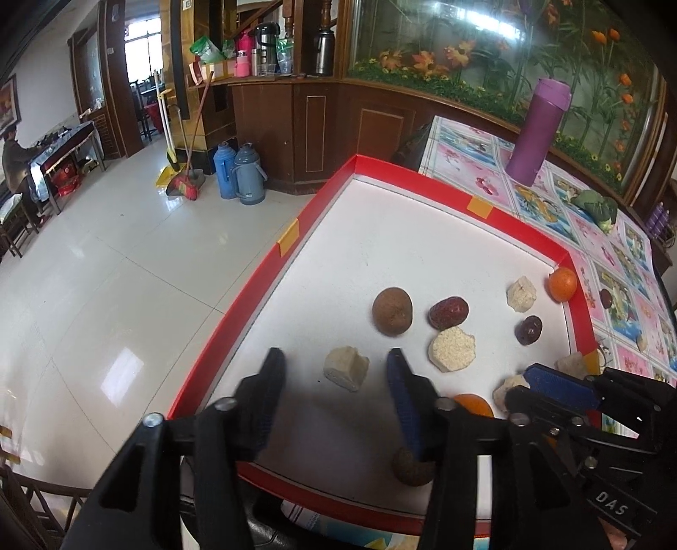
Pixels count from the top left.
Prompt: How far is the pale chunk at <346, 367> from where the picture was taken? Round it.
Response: roughly 12 cm

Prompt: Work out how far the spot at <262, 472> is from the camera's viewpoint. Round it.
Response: roughly 9 cm

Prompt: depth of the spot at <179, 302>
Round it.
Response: roughly 106 cm

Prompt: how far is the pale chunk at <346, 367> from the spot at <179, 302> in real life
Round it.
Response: roughly 119 cm

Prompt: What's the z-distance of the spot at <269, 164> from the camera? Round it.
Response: roughly 144 cm

